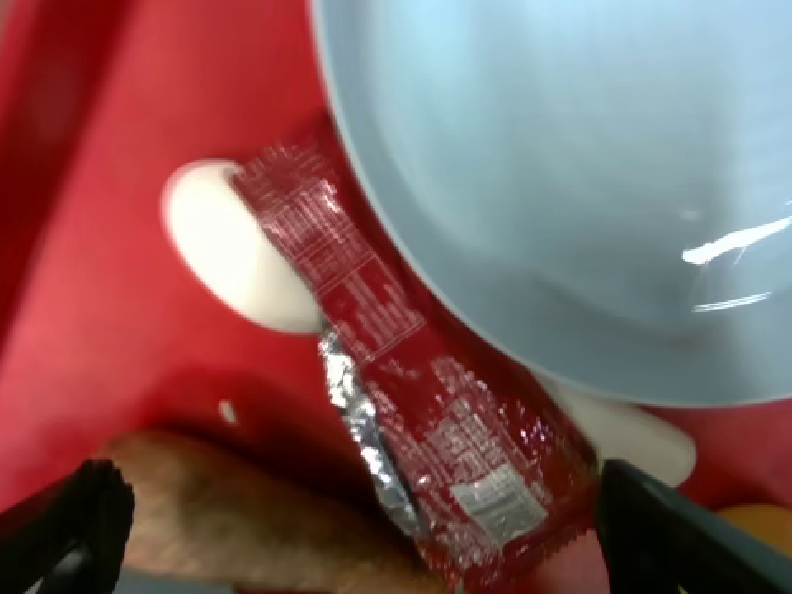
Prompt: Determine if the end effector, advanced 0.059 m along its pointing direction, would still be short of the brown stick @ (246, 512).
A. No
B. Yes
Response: A

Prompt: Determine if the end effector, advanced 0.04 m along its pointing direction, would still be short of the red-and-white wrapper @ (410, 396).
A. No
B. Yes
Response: A

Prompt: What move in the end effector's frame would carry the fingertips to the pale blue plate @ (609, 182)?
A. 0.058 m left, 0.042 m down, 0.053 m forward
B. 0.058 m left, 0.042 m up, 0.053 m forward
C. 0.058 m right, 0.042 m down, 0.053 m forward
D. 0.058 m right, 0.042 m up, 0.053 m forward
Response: D

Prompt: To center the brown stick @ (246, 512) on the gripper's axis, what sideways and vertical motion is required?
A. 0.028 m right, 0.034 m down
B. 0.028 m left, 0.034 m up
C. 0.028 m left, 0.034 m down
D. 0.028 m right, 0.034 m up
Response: C

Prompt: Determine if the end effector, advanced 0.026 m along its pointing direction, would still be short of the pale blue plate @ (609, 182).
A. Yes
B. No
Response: A

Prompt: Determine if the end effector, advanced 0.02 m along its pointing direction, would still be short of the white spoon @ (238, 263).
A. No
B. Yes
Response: B

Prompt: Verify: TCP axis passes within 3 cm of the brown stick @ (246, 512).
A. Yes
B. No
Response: B

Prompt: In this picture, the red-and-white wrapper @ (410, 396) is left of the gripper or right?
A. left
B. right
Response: B

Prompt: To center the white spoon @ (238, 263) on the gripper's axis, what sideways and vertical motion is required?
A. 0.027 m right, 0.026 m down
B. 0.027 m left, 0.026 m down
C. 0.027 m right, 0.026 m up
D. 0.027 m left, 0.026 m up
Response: D

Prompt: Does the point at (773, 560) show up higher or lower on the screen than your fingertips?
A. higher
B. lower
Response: B

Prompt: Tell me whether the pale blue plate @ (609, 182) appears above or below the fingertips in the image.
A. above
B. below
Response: A

